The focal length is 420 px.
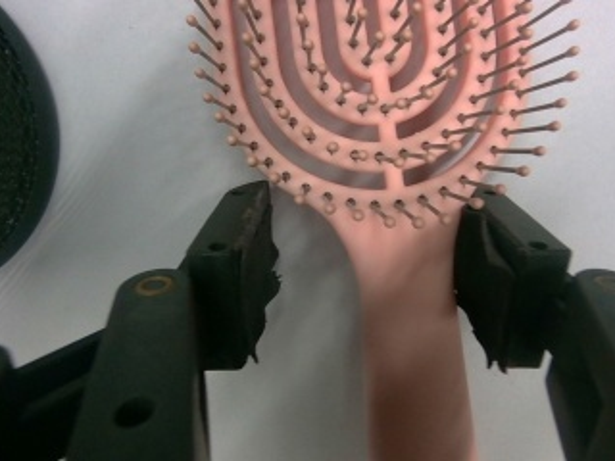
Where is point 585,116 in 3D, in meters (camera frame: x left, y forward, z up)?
(-0.072, 0.103, 0.029)

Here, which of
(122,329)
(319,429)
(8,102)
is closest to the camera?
(122,329)

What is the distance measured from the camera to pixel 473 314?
8.4 centimetres

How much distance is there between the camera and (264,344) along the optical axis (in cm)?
11.4

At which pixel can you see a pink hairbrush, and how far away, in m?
(375, 125), 0.083 m

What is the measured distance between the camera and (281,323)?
0.11 meters

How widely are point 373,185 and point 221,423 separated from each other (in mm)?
81

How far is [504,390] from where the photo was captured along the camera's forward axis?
0.374ft

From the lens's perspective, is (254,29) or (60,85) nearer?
(254,29)

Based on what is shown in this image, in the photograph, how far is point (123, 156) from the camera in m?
0.11

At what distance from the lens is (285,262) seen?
0.364 ft

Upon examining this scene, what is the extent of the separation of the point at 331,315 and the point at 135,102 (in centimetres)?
7.4

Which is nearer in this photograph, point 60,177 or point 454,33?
point 454,33

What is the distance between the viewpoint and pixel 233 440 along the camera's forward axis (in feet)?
0.39

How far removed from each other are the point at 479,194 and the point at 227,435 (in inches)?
3.68

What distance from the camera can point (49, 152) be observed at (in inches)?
4.10

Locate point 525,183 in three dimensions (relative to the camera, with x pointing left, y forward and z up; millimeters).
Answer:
(-57, 106, 12)
